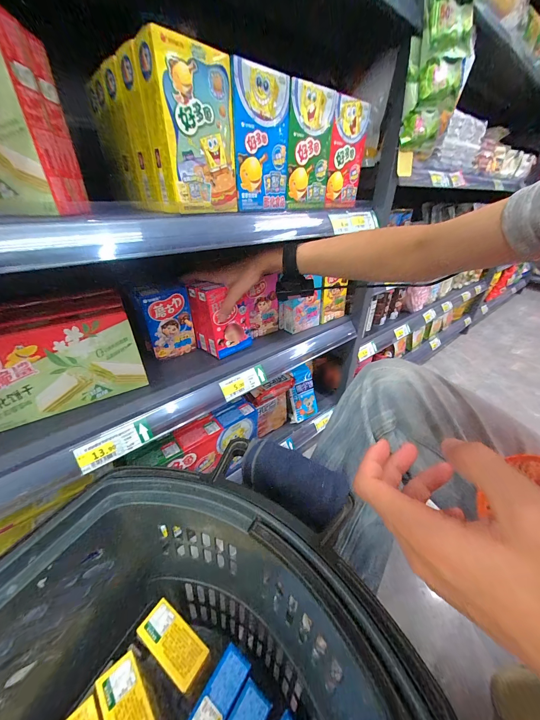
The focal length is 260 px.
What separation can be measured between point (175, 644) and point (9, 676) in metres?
0.163

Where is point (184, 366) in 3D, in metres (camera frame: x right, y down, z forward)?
(-0.169, 0.013, 0.525)

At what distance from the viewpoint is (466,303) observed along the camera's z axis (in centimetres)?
143.5

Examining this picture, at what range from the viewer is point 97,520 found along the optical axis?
0.962 ft

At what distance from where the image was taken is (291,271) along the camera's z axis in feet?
1.490

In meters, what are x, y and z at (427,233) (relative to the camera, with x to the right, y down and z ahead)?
(0.197, -0.159, 0.330)

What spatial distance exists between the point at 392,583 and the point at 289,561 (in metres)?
0.458

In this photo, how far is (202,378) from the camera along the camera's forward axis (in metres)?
0.481

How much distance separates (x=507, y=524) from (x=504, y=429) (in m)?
0.298

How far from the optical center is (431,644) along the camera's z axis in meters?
0.478

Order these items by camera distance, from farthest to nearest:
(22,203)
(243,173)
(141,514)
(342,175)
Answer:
1. (342,175)
2. (243,173)
3. (141,514)
4. (22,203)

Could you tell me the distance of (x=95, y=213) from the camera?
0.891 feet

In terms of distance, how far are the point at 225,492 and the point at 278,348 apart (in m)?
0.325

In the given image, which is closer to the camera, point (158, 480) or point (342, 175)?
point (158, 480)

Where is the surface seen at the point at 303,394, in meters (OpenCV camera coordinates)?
(0.096, 0.099, 0.755)

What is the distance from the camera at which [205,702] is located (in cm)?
30.6

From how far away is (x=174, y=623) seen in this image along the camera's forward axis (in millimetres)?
348

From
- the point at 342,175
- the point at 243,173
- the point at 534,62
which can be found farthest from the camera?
the point at 534,62

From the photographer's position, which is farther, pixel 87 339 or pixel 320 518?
pixel 87 339

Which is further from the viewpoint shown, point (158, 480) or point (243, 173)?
point (243, 173)

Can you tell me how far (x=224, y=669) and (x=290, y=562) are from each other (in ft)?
0.704

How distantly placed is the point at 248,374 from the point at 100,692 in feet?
1.424

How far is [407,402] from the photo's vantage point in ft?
1.271
